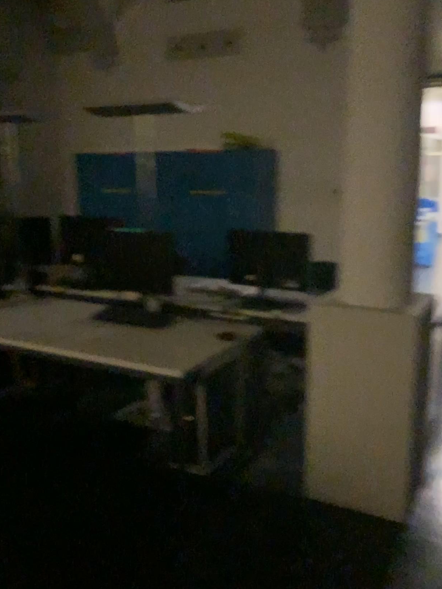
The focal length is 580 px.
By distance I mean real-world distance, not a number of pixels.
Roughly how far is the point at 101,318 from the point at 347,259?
4.70ft

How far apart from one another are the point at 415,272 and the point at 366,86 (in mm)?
820

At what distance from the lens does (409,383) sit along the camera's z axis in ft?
8.23

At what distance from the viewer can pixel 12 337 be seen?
2.98 m

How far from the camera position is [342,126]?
2.48 meters

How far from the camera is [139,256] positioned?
3225mm

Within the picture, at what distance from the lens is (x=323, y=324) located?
2.58 meters

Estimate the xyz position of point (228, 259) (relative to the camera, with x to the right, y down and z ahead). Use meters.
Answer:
(0.05, -0.22, 3.62)

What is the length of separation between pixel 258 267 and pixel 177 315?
1.90 ft

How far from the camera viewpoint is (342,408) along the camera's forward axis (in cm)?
266

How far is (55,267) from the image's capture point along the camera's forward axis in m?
4.42

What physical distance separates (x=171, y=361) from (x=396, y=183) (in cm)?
125

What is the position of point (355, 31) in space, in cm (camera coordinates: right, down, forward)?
(55, -107, 238)

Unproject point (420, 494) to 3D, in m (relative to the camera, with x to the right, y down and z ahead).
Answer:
(0.93, 0.93, 2.73)

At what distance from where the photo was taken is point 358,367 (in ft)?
8.46

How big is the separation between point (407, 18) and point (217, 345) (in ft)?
5.38

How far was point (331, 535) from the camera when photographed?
253 cm
